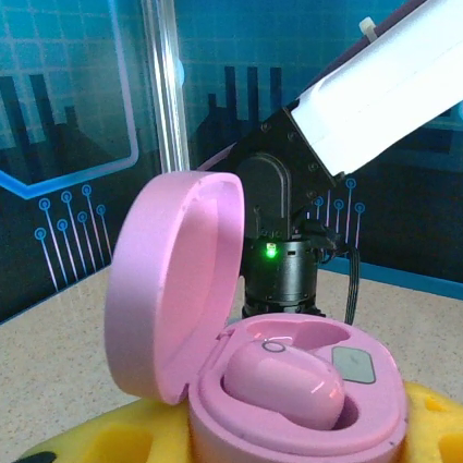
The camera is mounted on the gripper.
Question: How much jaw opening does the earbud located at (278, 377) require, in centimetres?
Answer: about 1.1 centimetres

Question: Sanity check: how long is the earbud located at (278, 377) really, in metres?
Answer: about 0.020 metres

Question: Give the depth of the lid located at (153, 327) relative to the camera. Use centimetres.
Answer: about 5.6 centimetres

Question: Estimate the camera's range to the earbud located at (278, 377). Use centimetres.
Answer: about 6.7 centimetres

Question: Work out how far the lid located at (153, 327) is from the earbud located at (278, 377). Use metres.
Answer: about 0.022 metres

